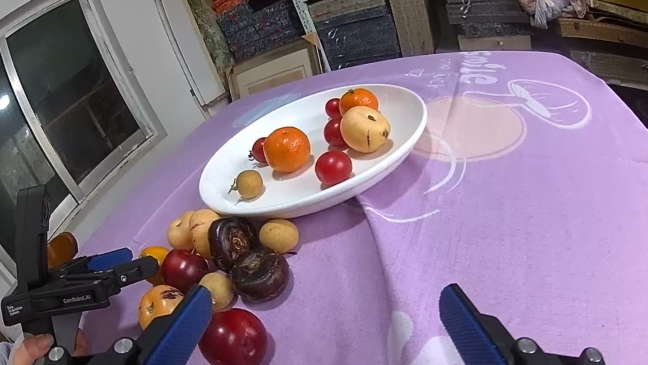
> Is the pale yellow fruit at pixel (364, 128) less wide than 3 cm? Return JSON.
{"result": false}
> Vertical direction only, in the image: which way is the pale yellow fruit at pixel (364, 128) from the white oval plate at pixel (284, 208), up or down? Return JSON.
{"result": "up"}
